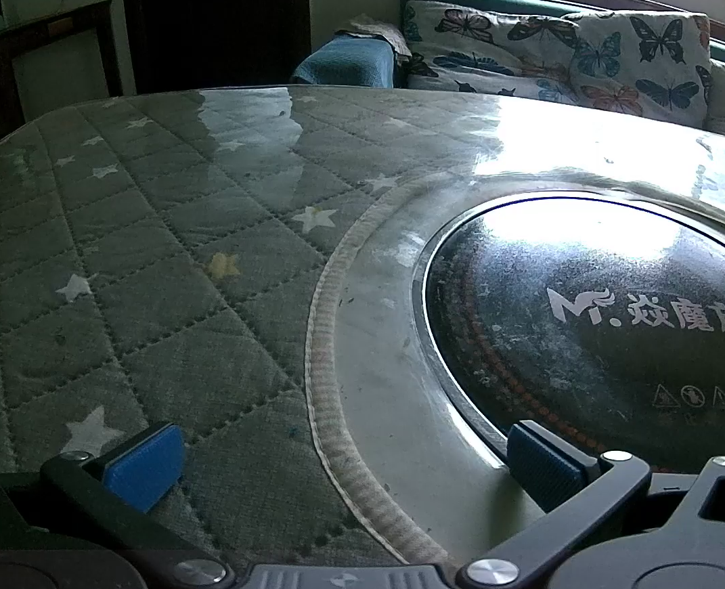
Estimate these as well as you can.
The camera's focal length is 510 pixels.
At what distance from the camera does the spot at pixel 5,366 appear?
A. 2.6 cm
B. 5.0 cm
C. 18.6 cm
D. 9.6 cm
C. 18.6 cm

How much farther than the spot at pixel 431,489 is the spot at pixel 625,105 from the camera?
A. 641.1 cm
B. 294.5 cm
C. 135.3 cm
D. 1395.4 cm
C. 135.3 cm

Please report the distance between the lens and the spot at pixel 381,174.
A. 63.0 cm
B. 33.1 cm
B. 33.1 cm

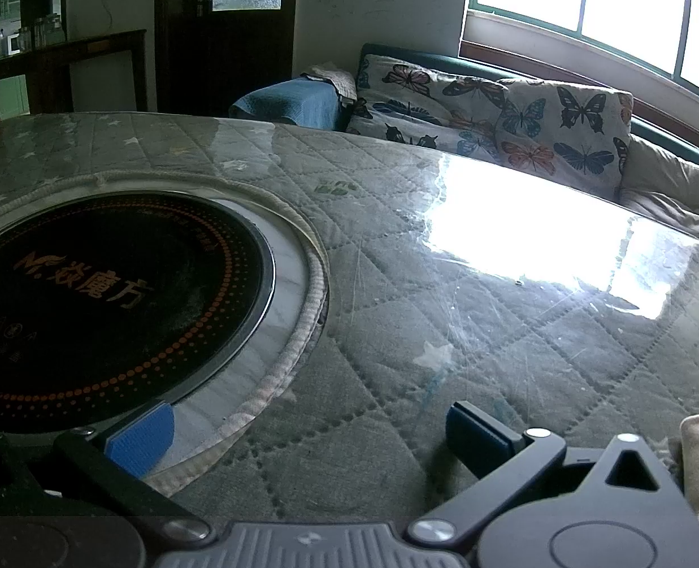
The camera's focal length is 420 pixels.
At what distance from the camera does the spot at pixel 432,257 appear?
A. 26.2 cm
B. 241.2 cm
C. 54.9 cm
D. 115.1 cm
A. 26.2 cm

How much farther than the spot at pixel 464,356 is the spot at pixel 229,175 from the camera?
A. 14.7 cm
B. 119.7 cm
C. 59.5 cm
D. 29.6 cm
A. 14.7 cm

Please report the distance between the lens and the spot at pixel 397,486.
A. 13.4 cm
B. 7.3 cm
A. 13.4 cm

